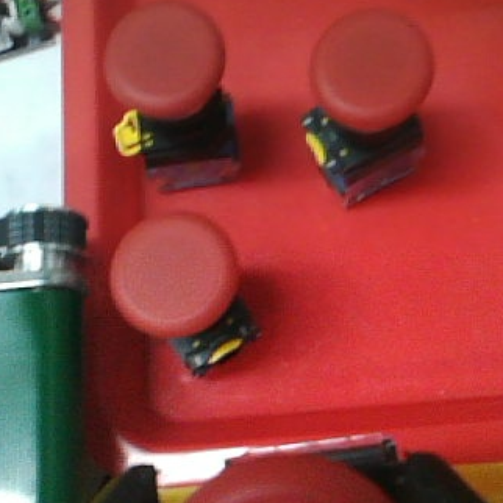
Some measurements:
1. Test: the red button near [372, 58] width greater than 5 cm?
no
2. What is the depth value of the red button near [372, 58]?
23.9 cm
